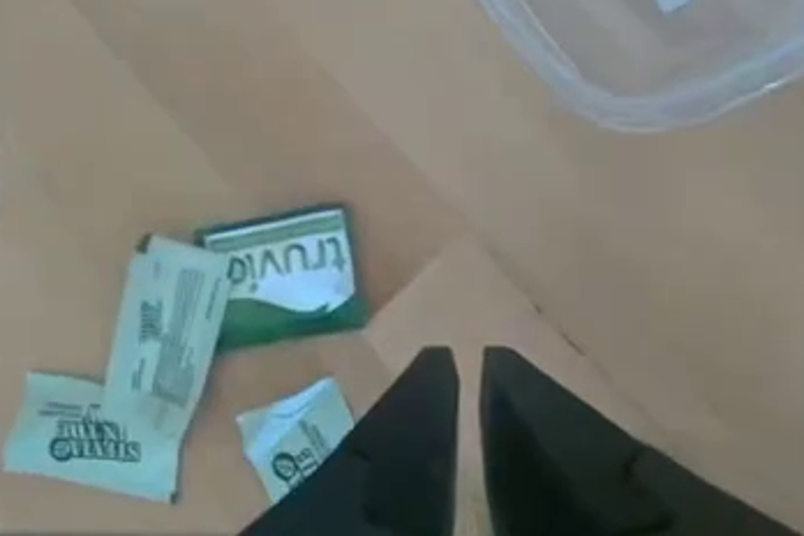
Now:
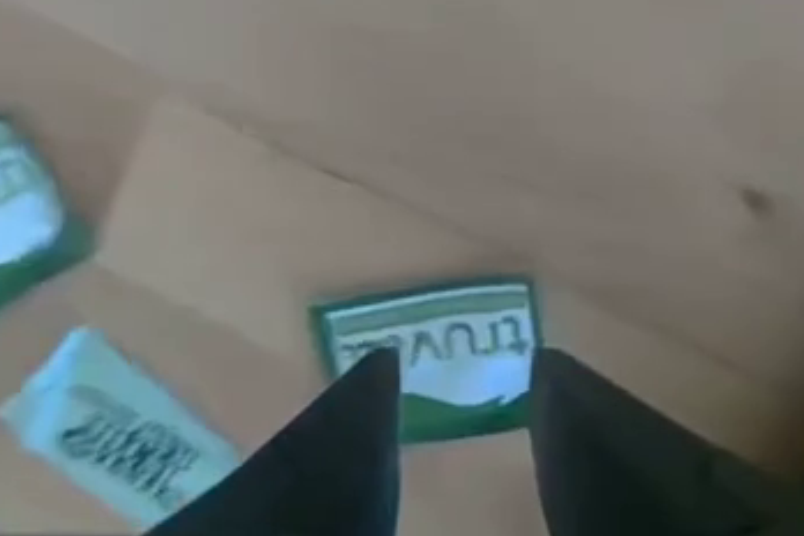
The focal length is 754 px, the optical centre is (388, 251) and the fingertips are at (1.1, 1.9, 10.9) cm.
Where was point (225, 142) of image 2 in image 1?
[496, 285]
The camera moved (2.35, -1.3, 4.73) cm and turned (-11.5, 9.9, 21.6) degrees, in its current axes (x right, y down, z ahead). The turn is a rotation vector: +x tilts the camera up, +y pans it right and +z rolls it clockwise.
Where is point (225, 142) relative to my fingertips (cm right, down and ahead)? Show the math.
Same point in image 1: (496, 285)
Lens distortion: small
Corrected for the turn = (496, 285) rotated by (11.5, -9.9, -21.6) degrees = (345, 118)
Parallax in x = 345 − 225 = 120 px
Pixels from centre = 345 − 388 = -43 px
Depth = (focal length × move right − pixels from centre × move ahead) / parallax = (754 × 2.35 − (-43) × 4.73) / 120 = (1771.9 − (-203.39)) / 120 = 1975.29 / 120 = 16.5 cm
Right of the camera = (x − centre x) × depth / focal length = (225 − 388) × 16.5 / 754 = -3.6 cm
Down from the camera = (y − centre y) × depth / focal length = (142 − 251) × 16.5 / 754 = -2.4 cm
From the fingertips = (right, down, depth) − fingertips = (-3.6, -2.4, 16.5) − (1.1, 1.9, 10.9) = (-4.7, -4.3, 5.6) cm
Between the fingers? no
